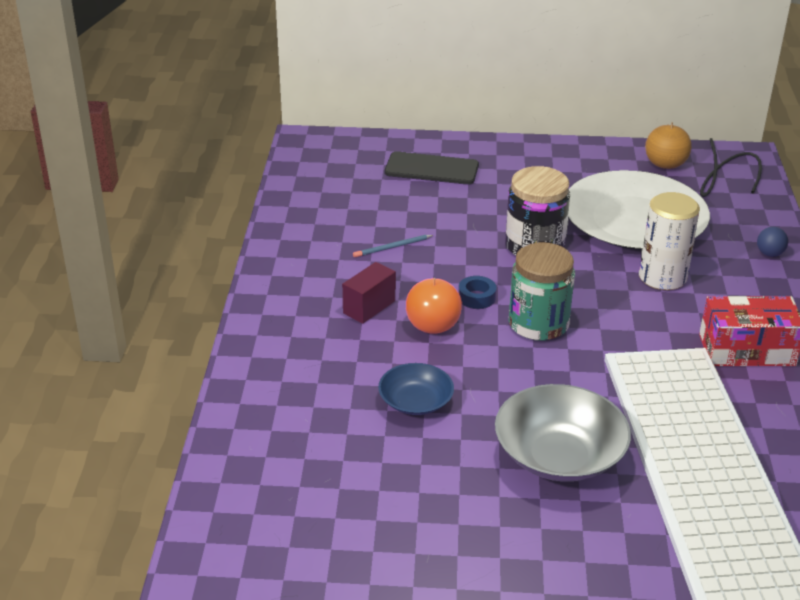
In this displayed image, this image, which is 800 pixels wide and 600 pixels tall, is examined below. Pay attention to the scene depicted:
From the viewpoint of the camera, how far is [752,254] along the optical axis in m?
1.75

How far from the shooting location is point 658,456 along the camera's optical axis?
1.39m

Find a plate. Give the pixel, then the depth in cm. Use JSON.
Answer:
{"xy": [623, 204], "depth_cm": 184.3}

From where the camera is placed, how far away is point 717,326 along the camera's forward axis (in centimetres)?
150.9

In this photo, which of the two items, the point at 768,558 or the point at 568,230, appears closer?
the point at 768,558

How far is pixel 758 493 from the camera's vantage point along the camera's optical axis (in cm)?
134.3

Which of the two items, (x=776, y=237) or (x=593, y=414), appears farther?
(x=776, y=237)

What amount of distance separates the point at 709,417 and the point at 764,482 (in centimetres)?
11.1

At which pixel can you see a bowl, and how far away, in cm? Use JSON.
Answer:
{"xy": [562, 432], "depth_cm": 143.7}

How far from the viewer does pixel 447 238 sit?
1772 mm

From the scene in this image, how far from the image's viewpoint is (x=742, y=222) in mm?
1813

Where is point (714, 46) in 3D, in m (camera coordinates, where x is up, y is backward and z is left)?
(0.423, -2.039, -0.524)

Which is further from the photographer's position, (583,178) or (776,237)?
(583,178)

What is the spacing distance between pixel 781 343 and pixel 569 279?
27.4cm

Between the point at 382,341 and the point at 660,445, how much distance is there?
38.3 centimetres

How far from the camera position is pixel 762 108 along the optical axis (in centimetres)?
210.1

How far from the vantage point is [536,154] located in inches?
77.55

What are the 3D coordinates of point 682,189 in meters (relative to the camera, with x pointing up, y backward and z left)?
(0.167, -1.850, -0.427)

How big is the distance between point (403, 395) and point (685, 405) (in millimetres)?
338
